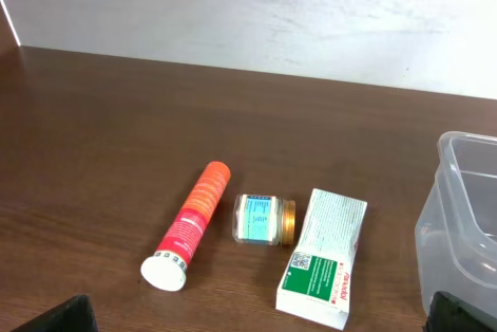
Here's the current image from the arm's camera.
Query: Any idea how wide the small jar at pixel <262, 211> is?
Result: about 5.0 cm
